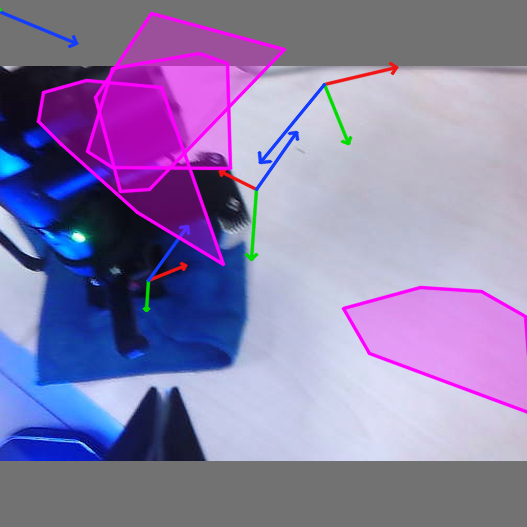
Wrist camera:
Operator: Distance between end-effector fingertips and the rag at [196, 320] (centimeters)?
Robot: Distance from the fingertips to the rag at [196, 320]: 28.8 cm.
